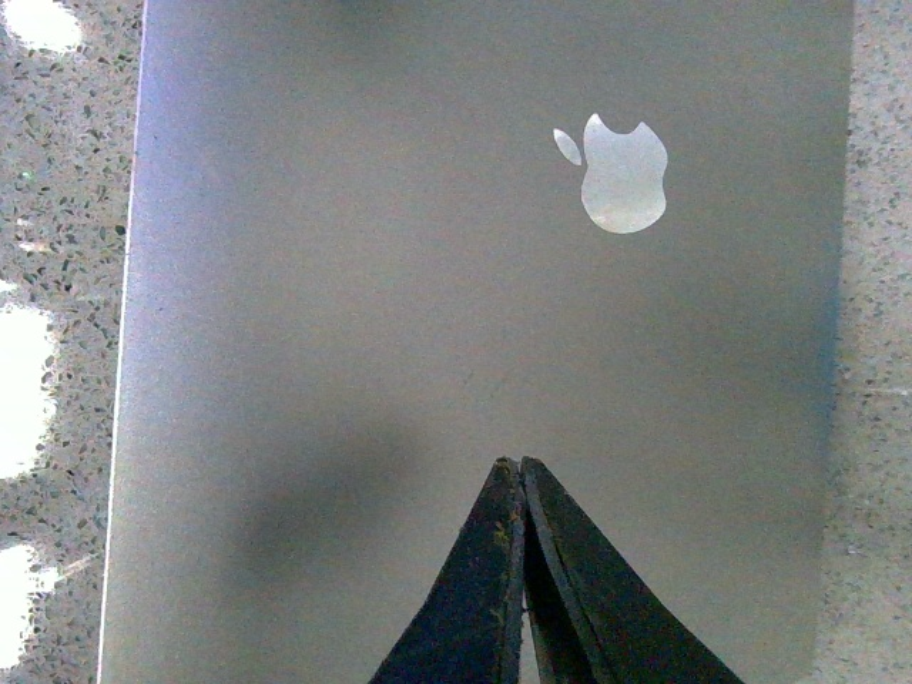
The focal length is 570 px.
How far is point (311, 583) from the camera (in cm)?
14.7
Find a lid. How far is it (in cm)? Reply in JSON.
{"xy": [429, 285], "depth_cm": 15.7}
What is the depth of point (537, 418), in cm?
16.8
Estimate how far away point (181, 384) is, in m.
0.150
